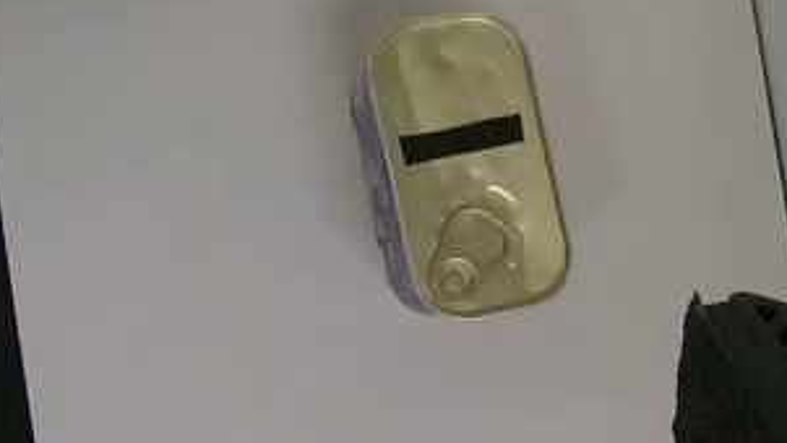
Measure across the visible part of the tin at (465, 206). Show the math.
Actual size ≈ 9.9 cm
Edges: (428, 19), (487, 312)
Size in the image = √((487 − 428)² + (312 − 19)²) = 299 px
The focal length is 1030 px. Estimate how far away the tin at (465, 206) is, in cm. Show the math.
Depth = focal length × actual size / size in the image = 1030 × 9.9 / 299 = 34.1 cm
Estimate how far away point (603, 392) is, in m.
0.396
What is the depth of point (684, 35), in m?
0.416
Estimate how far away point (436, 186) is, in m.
0.339
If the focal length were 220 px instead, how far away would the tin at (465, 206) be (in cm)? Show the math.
Depth = focal length × actual size / size in the image = 220 × 9.9 / 299 = 7.3 cm
